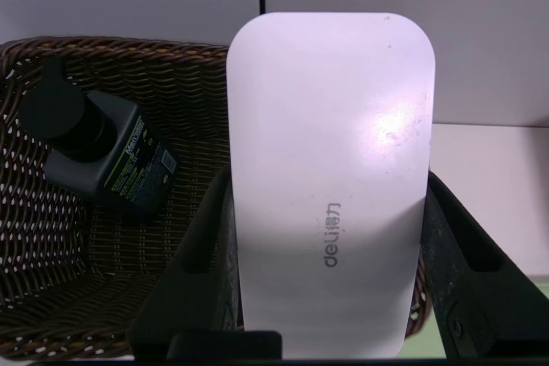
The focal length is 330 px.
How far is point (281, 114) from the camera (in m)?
0.106
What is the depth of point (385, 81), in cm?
10.5
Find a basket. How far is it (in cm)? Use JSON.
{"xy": [70, 261], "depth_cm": 25.8}
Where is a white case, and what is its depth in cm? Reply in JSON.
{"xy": [330, 70], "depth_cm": 10.4}
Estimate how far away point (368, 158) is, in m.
0.110
